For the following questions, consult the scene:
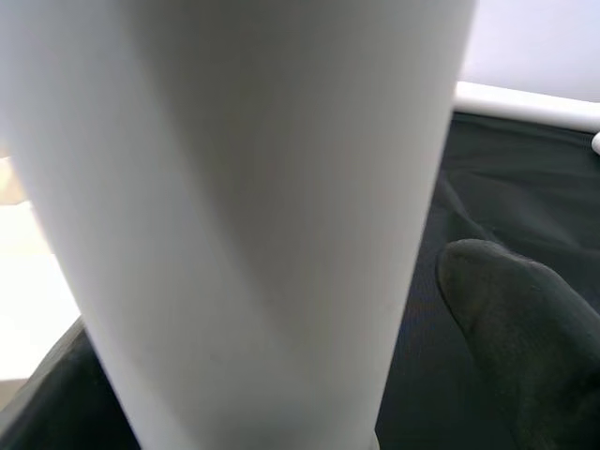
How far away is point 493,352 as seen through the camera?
0.071 m

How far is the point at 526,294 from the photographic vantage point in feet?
0.226

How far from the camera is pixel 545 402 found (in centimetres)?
6.0

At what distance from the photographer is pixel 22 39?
0.142ft

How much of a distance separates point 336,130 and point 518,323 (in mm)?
47

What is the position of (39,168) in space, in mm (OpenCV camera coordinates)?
(-37, -7, 54)

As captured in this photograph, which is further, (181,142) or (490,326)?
(490,326)

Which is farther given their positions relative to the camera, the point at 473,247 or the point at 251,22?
the point at 473,247

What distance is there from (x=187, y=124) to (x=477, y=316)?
65mm

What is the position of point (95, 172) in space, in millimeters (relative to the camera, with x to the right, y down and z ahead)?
(-29, -7, 53)

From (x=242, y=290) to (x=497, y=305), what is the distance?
48 mm

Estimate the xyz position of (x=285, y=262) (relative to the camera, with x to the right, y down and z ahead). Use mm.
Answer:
(-3, 7, 61)

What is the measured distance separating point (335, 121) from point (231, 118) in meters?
0.014

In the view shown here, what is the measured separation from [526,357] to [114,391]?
0.074 meters

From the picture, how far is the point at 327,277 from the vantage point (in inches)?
2.46

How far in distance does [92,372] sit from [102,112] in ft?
0.147

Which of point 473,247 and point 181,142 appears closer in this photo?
point 181,142

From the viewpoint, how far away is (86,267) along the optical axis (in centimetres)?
6.2

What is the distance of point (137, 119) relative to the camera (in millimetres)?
49

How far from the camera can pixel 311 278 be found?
0.205 feet

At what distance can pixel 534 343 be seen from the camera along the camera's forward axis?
63 millimetres
